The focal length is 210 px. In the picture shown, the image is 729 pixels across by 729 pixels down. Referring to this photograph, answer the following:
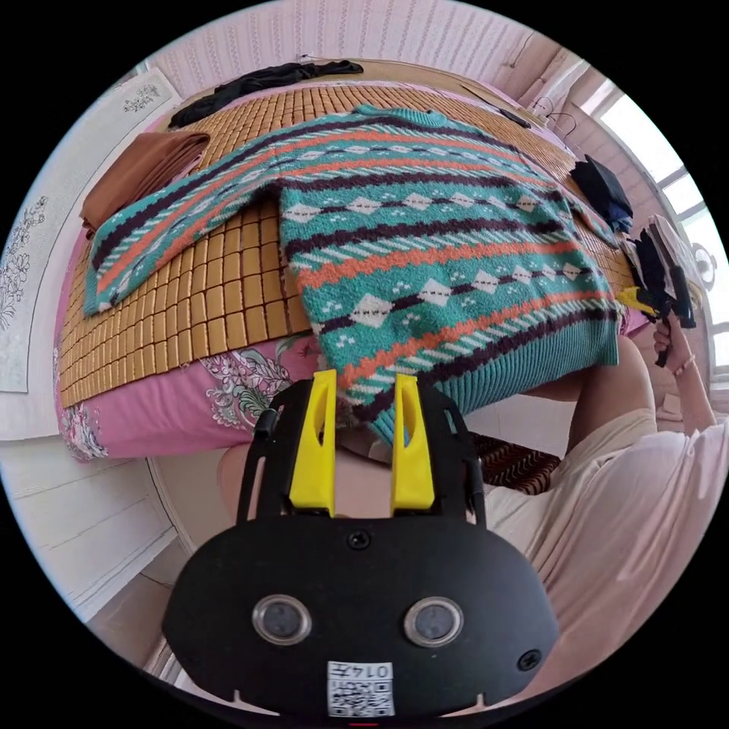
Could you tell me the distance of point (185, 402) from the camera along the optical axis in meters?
0.19

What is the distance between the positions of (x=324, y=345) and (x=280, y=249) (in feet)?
0.43

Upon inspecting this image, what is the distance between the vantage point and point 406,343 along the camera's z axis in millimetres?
195

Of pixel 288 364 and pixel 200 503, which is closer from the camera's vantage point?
pixel 288 364

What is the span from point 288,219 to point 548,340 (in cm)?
34.2

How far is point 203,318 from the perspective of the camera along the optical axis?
0.19 m

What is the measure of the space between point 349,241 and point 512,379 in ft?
0.78

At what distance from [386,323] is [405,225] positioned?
0.387 ft

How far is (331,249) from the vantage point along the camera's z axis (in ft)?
0.61

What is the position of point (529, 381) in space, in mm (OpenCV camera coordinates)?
(218, 14, 234)

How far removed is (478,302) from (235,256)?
27.6cm

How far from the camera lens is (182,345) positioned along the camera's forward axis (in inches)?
7.35

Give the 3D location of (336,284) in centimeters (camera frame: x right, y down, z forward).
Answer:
(-2.6, -7.8, 18.3)

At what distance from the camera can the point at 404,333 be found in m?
0.20

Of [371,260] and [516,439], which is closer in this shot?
[371,260]

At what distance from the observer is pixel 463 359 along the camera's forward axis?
0.20m

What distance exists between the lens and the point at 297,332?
0.20 m

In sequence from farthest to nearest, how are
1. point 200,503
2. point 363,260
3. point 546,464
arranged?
point 200,503 > point 546,464 > point 363,260

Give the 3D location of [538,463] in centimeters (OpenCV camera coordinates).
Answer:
(35.5, 19.1, 32.9)

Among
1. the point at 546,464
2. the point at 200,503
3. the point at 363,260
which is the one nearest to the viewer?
the point at 363,260

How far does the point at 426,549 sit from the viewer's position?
43 mm

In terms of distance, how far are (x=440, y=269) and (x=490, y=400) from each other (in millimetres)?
161

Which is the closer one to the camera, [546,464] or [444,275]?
[444,275]
